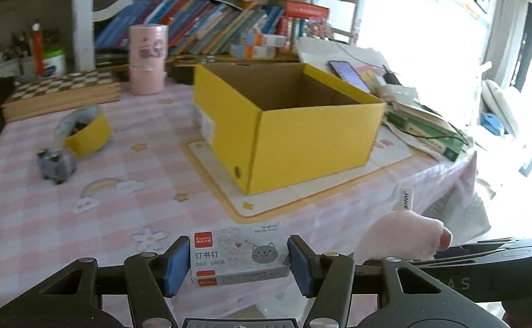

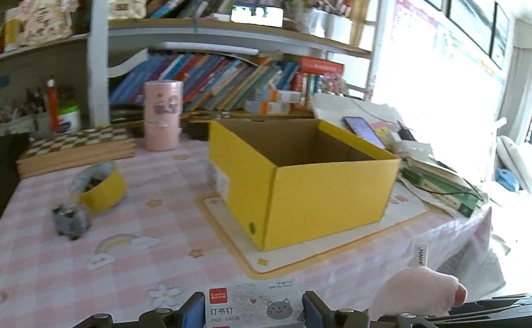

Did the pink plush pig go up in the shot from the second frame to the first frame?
yes
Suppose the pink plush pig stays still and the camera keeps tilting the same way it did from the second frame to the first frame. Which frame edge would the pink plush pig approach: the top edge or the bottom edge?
the top edge
